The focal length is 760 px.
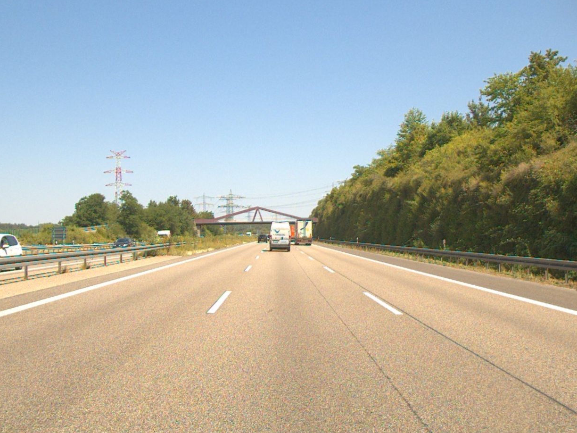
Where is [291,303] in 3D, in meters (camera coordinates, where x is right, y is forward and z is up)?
(0.07, 17.58, -1.90)

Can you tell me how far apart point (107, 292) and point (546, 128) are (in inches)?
1278

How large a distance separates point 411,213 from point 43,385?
212ft

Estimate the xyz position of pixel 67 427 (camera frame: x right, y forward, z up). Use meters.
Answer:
(-1.75, 6.03, -1.60)

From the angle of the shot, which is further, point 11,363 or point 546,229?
point 546,229

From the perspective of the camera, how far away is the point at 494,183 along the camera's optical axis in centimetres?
4680

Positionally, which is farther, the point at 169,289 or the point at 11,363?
the point at 169,289

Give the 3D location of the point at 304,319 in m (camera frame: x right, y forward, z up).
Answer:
(0.30, 14.27, -1.84)

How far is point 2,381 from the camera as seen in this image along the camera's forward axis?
800 centimetres

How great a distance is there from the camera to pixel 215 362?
366 inches

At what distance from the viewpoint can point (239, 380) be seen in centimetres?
806

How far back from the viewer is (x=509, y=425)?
20.5 feet

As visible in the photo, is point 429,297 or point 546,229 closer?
point 429,297

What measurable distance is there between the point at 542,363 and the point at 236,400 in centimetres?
423

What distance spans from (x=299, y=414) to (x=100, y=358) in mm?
3783

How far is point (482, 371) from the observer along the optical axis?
28.8 ft

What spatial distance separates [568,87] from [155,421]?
142 feet

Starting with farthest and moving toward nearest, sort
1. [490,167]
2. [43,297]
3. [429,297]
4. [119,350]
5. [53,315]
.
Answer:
1. [490,167]
2. [429,297]
3. [43,297]
4. [53,315]
5. [119,350]

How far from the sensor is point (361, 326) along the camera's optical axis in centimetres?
1314

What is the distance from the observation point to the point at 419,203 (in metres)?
68.6

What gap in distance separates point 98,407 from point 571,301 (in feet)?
47.6

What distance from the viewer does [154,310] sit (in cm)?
1551

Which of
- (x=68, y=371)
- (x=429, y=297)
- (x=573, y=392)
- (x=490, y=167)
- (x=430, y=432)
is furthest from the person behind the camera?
(x=490, y=167)
